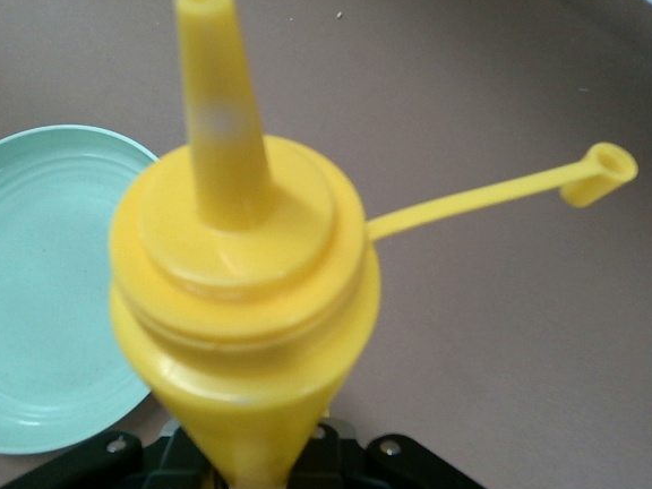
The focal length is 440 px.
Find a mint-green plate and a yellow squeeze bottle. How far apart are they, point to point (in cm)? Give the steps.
Mint-green plate: pixel (32, 375), depth ≈ 26.4 cm
Yellow squeeze bottle: pixel (246, 285), depth ≈ 5.9 cm
Difference in the image plane ≈ 17.2 cm
Depth difference = 26.4 - 5.9 = 20.5 cm
Distance = sqrt(difference in the image plane^2 + depth difference^2) = sqrt(17.2^2 + 20.5^2) = 26.8 cm
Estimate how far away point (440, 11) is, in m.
0.314
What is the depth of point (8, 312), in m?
0.277
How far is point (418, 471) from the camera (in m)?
0.100
